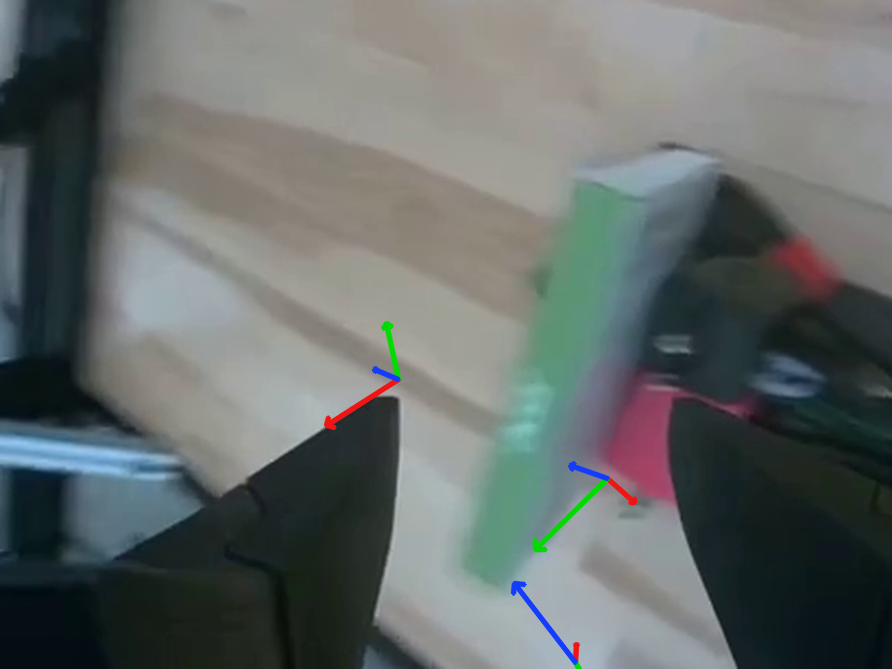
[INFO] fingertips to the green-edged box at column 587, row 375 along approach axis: 5.9 cm
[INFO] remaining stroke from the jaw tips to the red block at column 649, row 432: 9.2 cm
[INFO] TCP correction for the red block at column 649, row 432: 4.3 cm right, 5.7 cm down
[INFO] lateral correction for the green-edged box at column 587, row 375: 1.8 cm right
